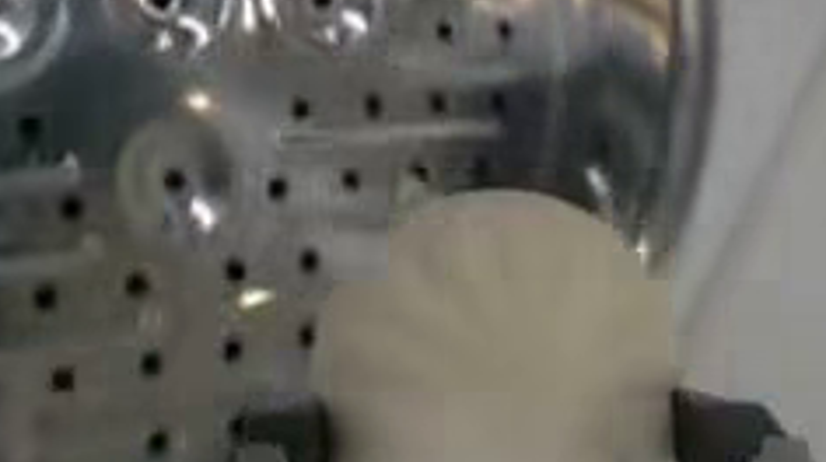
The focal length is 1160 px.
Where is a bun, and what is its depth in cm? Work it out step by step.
Position in the image: (498, 365)
Opposite edges: (313, 362), (673, 362)
Size in pixels = 673 - 313 = 360 px
True size: about 7.1 cm
Distance = focal length * true size / size in pixels = 1160 * 7.1 / 360 = 22.9 cm
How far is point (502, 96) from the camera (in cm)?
38.3
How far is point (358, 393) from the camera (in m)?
0.224
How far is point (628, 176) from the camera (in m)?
0.356
